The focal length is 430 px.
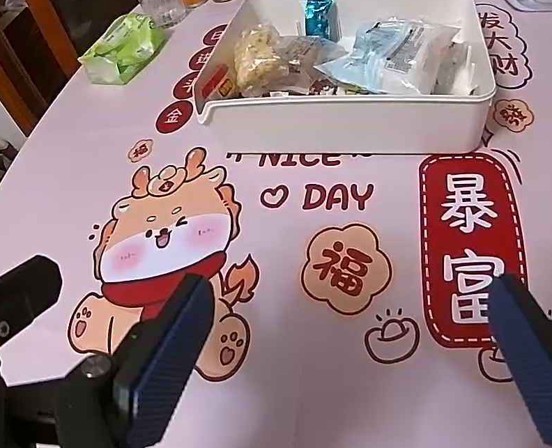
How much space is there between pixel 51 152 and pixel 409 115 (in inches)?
20.55

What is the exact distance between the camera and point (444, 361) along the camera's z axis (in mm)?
302

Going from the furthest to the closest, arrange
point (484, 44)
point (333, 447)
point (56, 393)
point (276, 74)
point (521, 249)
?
point (276, 74) → point (484, 44) → point (521, 249) → point (333, 447) → point (56, 393)

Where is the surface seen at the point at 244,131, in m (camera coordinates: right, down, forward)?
(-0.034, -0.096, 0.438)

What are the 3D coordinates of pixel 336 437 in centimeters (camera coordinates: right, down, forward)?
(3.9, 16.4, 29.4)

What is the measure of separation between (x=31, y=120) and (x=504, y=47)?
1.439m

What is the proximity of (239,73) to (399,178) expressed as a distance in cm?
22.2

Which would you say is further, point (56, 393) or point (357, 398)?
point (357, 398)

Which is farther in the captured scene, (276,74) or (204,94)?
(276,74)

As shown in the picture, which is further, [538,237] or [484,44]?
[484,44]

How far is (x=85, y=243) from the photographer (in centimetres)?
46.6

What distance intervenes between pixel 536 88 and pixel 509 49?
0.087 m

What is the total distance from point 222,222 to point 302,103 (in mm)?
144

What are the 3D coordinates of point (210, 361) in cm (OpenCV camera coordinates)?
(-5.9, 11.9, 35.4)

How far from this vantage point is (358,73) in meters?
0.397

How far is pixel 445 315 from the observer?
32.2cm

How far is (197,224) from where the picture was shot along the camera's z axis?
17.30 inches

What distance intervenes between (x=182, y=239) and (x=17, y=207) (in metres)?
0.306

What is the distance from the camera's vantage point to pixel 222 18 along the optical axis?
0.688 metres

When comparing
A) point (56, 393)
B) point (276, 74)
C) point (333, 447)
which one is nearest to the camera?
point (56, 393)

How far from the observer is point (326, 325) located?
1.135 feet

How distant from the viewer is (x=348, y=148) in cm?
42.8

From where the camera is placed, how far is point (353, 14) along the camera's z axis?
52.3 cm
